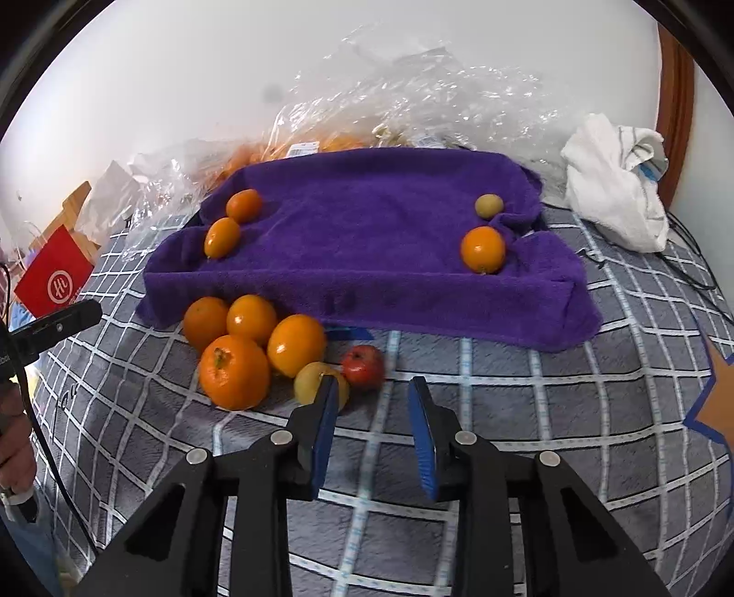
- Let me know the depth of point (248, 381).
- around 130mm
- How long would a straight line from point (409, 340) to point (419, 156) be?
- around 215mm
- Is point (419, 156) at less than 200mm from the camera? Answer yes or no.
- no
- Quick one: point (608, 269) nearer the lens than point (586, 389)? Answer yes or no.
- no
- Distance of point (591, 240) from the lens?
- around 196mm
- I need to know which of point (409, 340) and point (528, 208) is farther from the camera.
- point (528, 208)
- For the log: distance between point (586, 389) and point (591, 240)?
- around 152mm
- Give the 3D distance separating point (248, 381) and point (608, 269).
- around 266mm
